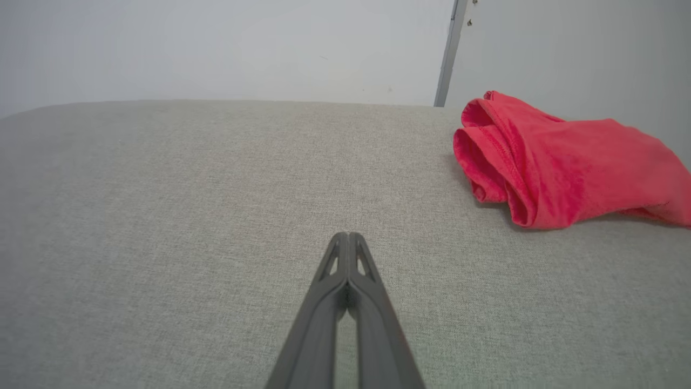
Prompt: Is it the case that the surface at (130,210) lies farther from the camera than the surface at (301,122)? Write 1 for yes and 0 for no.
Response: 0

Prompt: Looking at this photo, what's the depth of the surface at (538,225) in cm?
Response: Approx. 19.6 cm

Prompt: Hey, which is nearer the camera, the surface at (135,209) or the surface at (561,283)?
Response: The surface at (561,283)

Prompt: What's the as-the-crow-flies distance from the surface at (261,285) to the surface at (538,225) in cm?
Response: Approx. 20.3 cm

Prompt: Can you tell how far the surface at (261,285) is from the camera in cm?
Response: Approx. 17.6 cm

